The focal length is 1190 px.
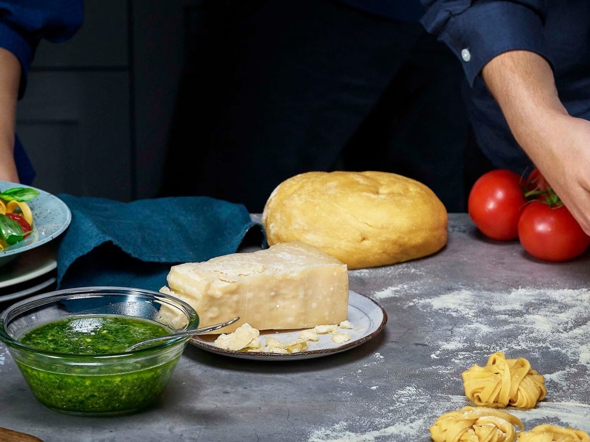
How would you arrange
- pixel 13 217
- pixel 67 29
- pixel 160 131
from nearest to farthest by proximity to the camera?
pixel 13 217 < pixel 67 29 < pixel 160 131

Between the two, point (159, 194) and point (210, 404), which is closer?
point (210, 404)

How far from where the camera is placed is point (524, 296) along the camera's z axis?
1.52 metres

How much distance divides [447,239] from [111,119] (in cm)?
187

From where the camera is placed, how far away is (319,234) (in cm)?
160

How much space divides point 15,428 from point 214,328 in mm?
225

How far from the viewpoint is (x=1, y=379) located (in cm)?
131

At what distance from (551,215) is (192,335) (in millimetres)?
609

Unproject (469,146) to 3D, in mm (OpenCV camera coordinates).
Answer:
(346, -146, 2336)

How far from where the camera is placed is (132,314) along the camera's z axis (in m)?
1.32

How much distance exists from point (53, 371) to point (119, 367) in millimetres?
65

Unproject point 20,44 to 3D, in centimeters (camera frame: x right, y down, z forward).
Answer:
(-49, -31, 213)

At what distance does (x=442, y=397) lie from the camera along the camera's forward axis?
1245 mm

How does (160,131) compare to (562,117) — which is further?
(160,131)

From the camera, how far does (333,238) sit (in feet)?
5.24

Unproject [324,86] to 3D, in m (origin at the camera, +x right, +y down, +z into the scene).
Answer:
(0.07, -0.31, 2.74)

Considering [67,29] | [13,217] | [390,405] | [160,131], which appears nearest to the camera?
[390,405]

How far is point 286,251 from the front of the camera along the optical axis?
142 cm

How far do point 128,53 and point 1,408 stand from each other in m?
2.22

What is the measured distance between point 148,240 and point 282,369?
0.37m

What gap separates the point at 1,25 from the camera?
2.11 m

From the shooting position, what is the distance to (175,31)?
331 centimetres

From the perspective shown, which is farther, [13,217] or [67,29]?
[67,29]
